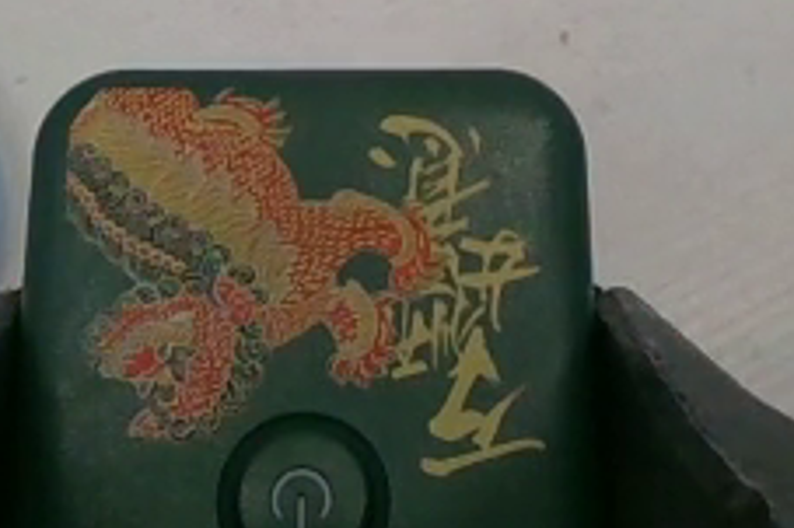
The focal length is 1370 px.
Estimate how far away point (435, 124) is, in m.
0.136
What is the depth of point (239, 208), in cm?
13.2
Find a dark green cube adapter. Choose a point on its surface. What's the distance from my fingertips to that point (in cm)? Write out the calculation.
Where the fingertips would meet: pixel (321, 317), depth ≈ 14.8 cm
Dark green cube adapter: pixel (299, 403), depth ≈ 12.6 cm
Ahead = object depth - fingertip depth = 12.6 - 14.8 = -2.2 cm
Right of the fingertips ≈ -0.1 cm
Down from the fingertips ≈ 0.4 cm
Total distance = sqrt(ahead^2 + right^2 + down^2) = sqrt((-2.2)^2 + (-0.1)^2 + 0.4^2) = 2.2 cm
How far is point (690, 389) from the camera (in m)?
0.112
